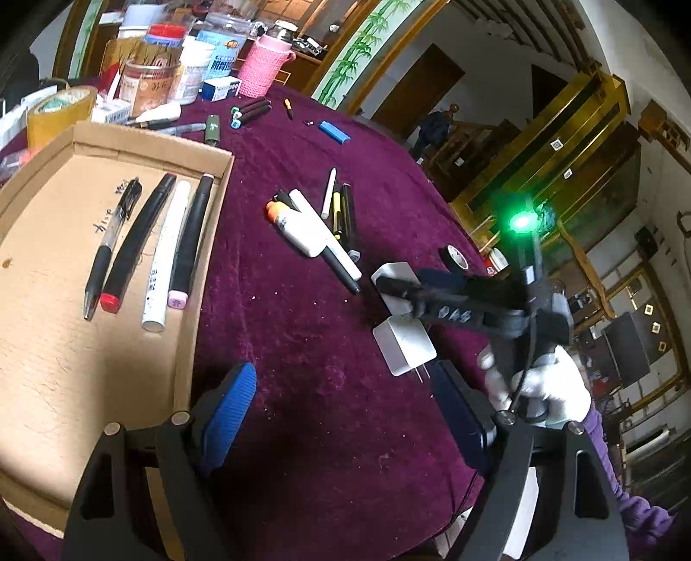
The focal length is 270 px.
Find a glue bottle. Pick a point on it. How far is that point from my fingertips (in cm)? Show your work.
Where the fingertips would meet: pixel (343, 359), depth ≈ 13.1 cm
Glue bottle: pixel (296, 226), depth ≈ 23.2 cm
Ahead = object depth - fingertip depth = 23.2 - 13.1 = 10.1 cm
Right of the fingertips ≈ -4.2 cm
Down from the fingertips ≈ -9.2 cm
Distance = √(ahead² + right² + down²) = √(10.1² + (-4.2)² + (-9.2)²) = 14.3 cm
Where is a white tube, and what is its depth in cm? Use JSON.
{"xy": [162, 267], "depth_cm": 14.2}
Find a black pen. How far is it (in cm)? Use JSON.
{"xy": [123, 211], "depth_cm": 14.8}
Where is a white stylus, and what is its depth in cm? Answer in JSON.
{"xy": [332, 176], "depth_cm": 36.5}
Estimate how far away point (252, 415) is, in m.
0.143
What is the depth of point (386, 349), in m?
0.227
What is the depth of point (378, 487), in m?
0.152
